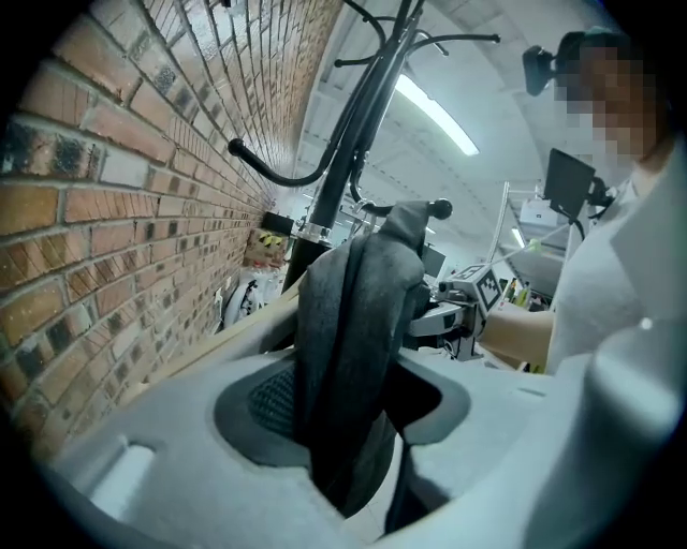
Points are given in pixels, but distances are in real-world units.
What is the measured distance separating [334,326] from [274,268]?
1767mm

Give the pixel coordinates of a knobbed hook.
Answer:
[436, 209]

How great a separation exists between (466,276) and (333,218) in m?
0.238

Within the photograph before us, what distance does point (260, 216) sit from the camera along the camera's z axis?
170.2cm

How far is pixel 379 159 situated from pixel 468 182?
1.821 meters

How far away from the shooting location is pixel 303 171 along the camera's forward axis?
4.339m

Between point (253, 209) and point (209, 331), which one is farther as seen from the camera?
point (253, 209)

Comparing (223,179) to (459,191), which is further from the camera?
(459,191)

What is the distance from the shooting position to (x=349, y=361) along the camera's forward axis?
0.285 feet

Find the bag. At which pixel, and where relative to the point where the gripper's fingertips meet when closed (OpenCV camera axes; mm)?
(360, 321), offset (1, -26, -21)

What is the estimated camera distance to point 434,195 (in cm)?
340.4

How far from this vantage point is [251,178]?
0.907 m

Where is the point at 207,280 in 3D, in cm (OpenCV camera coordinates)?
(-71.7, 4.0, 71.0)

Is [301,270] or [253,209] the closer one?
[301,270]

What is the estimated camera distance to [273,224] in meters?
1.986

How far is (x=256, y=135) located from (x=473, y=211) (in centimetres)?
437.7

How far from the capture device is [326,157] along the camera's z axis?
0.184m

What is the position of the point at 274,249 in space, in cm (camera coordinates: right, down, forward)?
(-70.7, -24.1, 157.2)

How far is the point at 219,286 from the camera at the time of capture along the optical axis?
938mm
